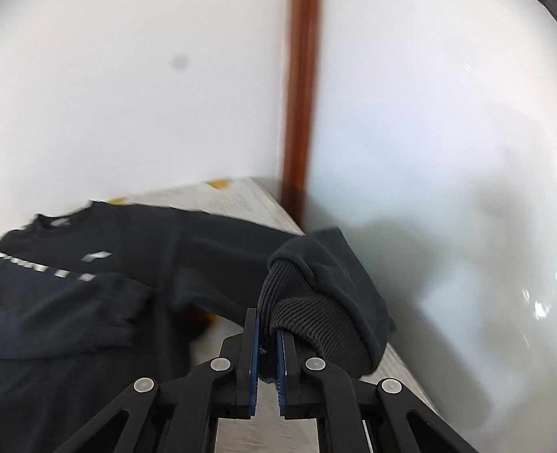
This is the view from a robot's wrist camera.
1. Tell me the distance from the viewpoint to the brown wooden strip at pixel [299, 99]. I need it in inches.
~20.2 inches.
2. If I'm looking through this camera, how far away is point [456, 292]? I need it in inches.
~10.7 inches.
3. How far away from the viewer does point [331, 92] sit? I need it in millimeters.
~449 millimeters.
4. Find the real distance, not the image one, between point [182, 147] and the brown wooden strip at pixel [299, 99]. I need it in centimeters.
~28.6 centimeters.
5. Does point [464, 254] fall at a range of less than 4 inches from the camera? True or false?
False.
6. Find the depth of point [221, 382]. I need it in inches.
~2.5 inches.
